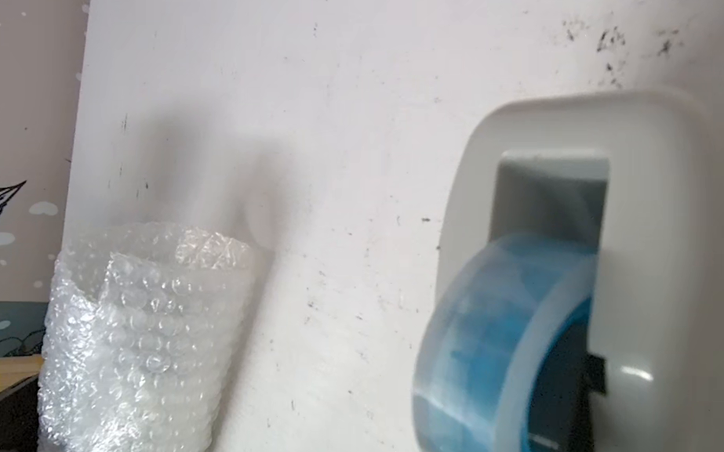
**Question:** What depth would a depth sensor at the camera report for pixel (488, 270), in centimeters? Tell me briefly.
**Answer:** Close to 8.1 centimeters.

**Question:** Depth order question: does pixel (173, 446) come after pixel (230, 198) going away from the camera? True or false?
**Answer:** false

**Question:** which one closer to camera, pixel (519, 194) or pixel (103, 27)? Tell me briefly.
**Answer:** Pixel (519, 194) sits closer.

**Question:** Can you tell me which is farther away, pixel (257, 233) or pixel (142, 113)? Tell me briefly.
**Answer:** Pixel (142, 113) lies farther out.

